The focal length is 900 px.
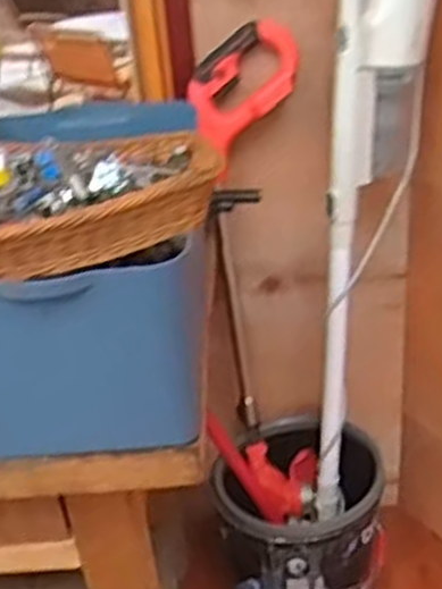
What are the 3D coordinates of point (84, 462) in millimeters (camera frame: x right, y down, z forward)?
(-153, 189, 1001)

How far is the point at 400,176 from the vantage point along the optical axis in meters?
1.39

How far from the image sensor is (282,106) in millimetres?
1437

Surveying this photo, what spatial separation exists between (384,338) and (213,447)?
0.40m

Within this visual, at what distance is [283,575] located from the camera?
148.8 cm

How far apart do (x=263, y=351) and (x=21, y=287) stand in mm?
922

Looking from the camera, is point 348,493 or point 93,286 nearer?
point 93,286

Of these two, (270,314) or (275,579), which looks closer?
(275,579)

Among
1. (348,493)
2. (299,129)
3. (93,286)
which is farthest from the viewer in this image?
(348,493)

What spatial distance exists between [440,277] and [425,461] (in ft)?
1.42

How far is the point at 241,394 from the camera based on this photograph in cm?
158.1

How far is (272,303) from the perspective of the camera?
1.66 m

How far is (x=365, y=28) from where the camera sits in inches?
47.96

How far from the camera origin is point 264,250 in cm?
160.3

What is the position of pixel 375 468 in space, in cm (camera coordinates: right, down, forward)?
(27.8, 31.3, 158.7)

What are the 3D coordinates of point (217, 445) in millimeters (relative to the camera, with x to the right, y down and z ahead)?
(-6, 266, 1562)

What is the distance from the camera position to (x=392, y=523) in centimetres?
188.4

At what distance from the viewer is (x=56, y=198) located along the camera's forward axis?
89.0cm

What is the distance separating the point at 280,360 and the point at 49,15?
2.427 feet

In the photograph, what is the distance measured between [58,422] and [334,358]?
2.032 ft

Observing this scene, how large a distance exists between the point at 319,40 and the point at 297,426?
26.33 inches

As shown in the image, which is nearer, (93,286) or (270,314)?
(93,286)

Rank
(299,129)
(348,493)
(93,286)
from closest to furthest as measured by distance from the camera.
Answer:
(93,286), (299,129), (348,493)
